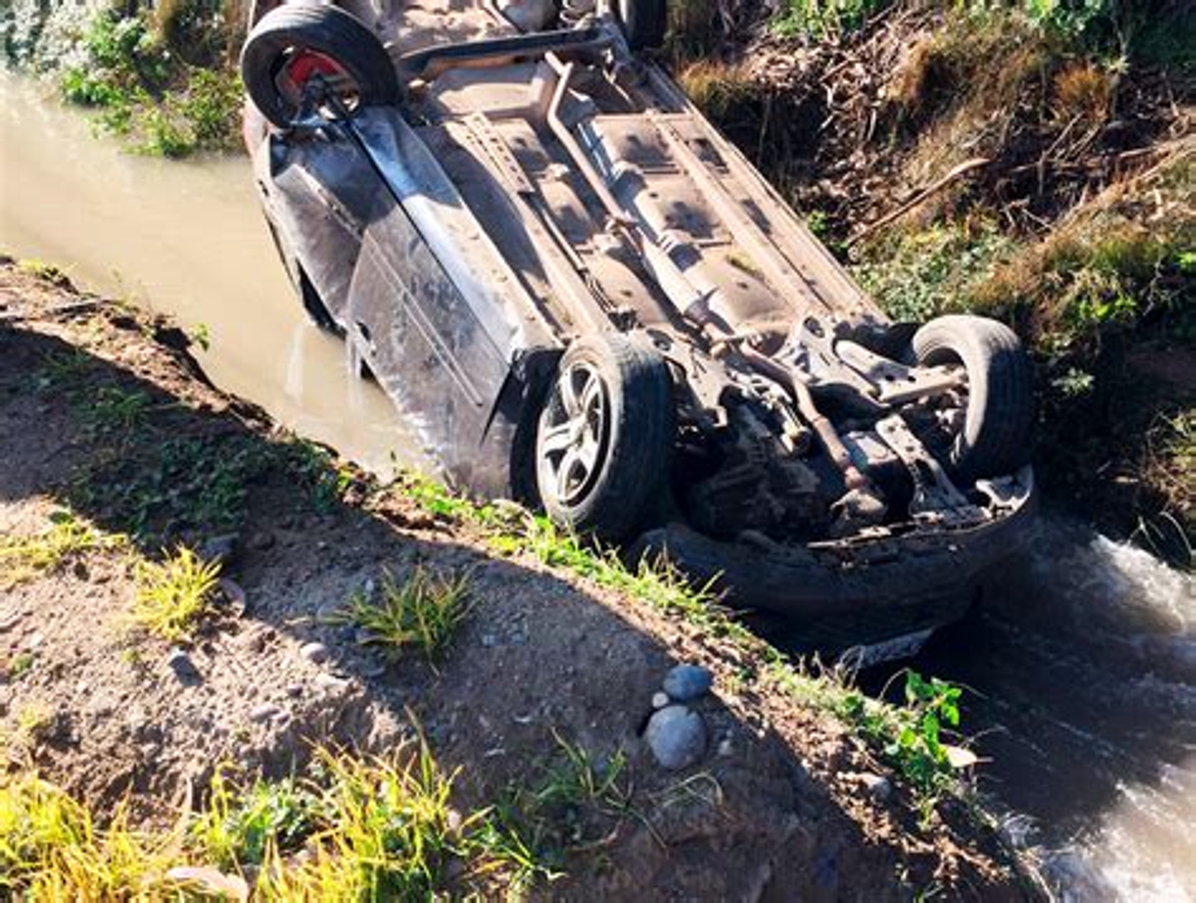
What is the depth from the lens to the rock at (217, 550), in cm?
430.1
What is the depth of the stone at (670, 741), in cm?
357.2
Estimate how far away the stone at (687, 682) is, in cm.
373.6
